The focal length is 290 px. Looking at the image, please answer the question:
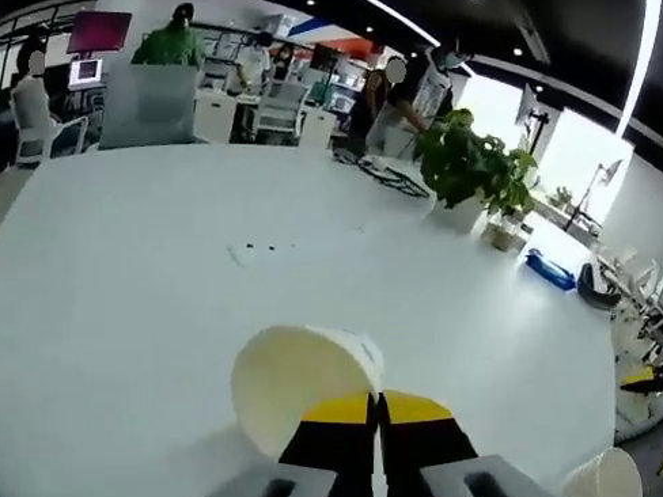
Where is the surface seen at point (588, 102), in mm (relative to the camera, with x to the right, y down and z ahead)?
(4400, -2705, 3014)

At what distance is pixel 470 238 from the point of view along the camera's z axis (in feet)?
2.315

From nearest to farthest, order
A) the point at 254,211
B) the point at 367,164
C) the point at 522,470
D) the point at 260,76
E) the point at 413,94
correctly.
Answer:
the point at 522,470, the point at 254,211, the point at 367,164, the point at 413,94, the point at 260,76

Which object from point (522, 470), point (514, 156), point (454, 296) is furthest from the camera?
point (514, 156)

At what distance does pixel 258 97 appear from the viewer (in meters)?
2.728

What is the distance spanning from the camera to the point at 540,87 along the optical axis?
3.734m

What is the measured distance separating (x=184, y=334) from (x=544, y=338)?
54.0 cm

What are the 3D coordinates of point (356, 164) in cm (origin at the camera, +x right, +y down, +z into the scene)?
(8.7, -30.5, 101.6)

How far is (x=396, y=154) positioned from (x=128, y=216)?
1333mm

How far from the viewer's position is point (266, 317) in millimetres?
307

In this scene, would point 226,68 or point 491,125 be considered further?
point 491,125

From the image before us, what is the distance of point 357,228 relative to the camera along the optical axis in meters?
0.561

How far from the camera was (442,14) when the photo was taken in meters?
3.271

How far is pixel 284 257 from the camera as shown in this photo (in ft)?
1.353

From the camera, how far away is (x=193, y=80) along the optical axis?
1.050 metres

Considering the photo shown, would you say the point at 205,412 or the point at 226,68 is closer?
the point at 205,412

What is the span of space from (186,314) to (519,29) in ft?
15.589

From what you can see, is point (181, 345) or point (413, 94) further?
point (413, 94)

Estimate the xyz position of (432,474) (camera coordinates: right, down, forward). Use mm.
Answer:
(21, 52, 47)

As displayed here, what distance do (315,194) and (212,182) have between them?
0.785 ft

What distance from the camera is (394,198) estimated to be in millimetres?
799

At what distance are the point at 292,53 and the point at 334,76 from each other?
0.996 meters

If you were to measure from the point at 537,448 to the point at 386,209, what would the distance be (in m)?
0.605
